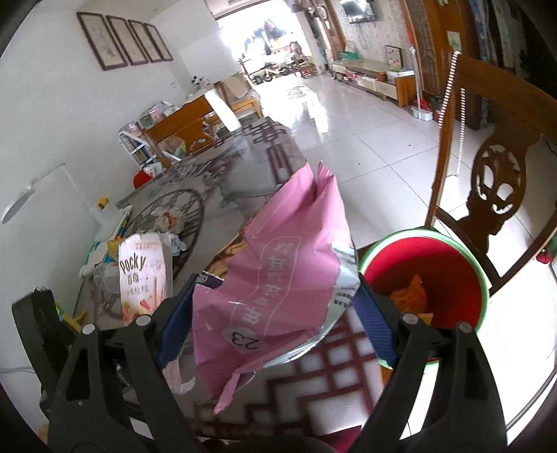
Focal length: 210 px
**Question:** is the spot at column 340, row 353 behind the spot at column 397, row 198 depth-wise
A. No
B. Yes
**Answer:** A

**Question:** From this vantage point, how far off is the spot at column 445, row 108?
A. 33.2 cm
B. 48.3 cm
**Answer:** A

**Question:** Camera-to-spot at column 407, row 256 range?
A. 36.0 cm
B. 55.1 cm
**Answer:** A

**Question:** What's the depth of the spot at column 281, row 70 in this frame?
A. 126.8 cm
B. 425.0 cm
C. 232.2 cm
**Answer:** B

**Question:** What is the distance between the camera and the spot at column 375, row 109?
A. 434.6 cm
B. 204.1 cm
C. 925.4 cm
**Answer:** B

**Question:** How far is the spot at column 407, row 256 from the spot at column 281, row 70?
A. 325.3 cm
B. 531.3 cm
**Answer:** B

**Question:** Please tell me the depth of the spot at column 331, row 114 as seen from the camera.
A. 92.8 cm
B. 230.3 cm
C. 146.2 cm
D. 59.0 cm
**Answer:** B

